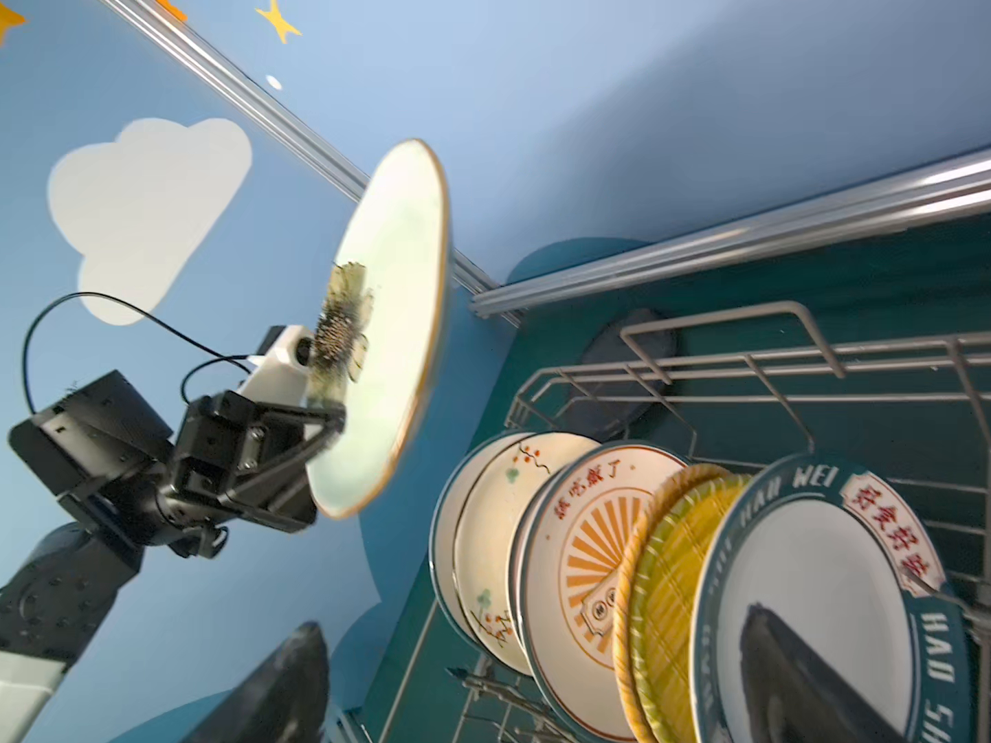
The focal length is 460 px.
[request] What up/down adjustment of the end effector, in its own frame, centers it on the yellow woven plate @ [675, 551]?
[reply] Down: 5.4 inches
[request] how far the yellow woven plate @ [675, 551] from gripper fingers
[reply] Approximately 9.0 inches
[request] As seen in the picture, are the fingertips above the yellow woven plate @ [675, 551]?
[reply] No
